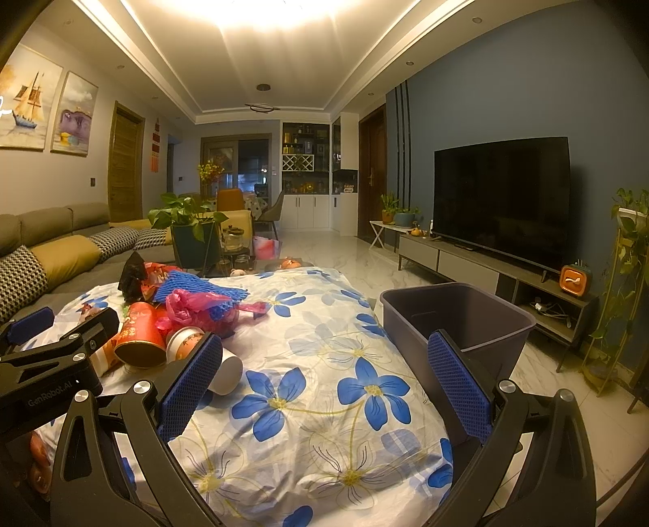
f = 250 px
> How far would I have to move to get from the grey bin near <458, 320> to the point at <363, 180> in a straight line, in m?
approx. 4.40 meters
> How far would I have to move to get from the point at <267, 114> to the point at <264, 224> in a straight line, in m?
approx. 2.49 meters
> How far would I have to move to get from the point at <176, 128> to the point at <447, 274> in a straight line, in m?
approx. 5.33 meters
